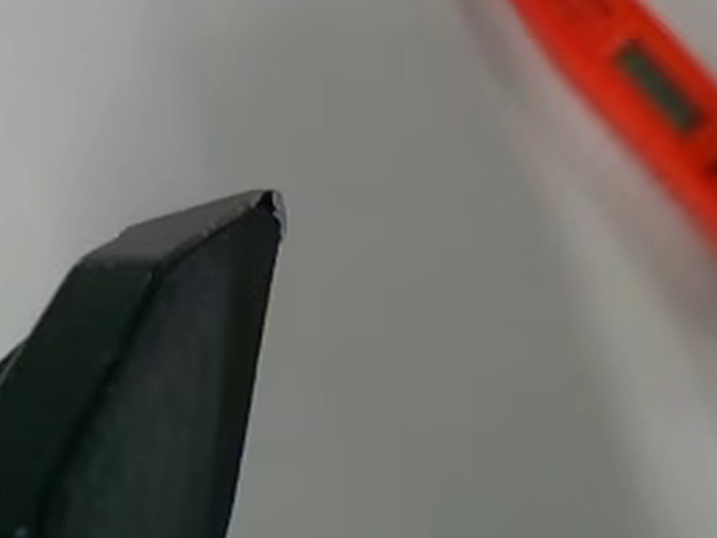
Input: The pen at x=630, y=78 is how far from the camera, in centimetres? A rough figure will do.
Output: 16
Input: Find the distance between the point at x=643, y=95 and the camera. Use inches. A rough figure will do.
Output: 6
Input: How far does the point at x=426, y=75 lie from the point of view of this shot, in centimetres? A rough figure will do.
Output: 16
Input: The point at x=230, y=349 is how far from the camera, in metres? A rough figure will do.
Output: 0.09
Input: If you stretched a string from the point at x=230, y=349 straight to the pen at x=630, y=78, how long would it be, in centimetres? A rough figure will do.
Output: 9
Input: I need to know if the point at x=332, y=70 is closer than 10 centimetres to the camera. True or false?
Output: False
